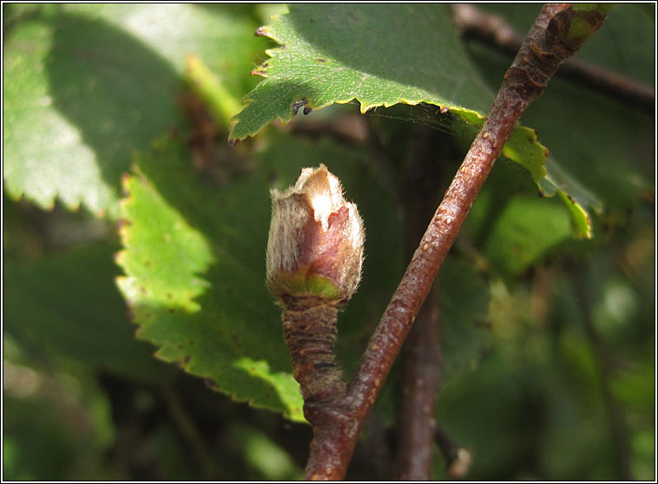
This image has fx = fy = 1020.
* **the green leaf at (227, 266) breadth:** 2.1 centimeters.
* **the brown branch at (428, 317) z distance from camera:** 7.8 centimeters.
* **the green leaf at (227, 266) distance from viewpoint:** 7.5 centimeters.
